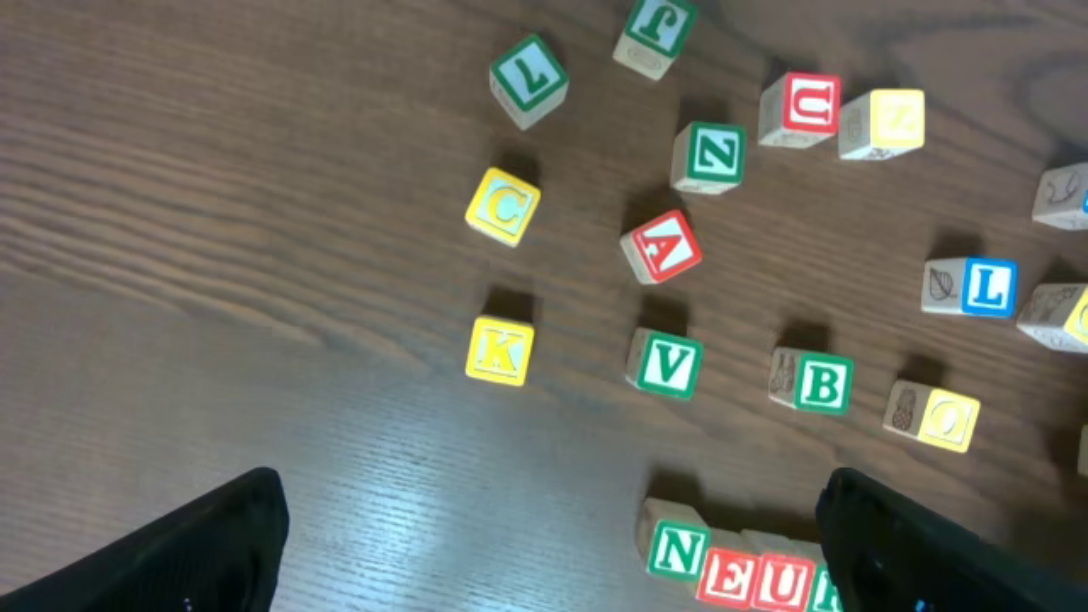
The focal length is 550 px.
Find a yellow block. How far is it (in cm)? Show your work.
Position in the image: (507, 198)
Edge pixels: (488, 235), (516, 179)
Span in the image = √((516 - 488)² + (235 - 179)²) = 63 px
Actual span ≈ 3.1 cm
Depth = focal length · actual span / span in the image = 550 · 3.1 / 63 = 27.1 cm
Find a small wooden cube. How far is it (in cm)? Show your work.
Position in the image: (881, 133)
Edge pixels: (881, 90), (881, 158)
Span in the image = 158 - 90 = 68 px
Actual span ≈ 3.5 cm
Depth = focal length · actual span / span in the image = 550 · 3.5 / 68 = 28.3 cm
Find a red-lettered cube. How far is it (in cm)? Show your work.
Position in the image: (658, 245)
Edge pixels: (631, 264), (692, 233)
Span in the image = √((692 - 631)² + (264 - 233)²) = 68 px
Actual span ≈ 3.4 cm
Depth = focal length · actual span / span in the image = 550 · 3.4 / 68 = 27.5 cm
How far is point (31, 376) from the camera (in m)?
0.29
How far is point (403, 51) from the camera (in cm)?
30.0
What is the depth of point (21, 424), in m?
0.29
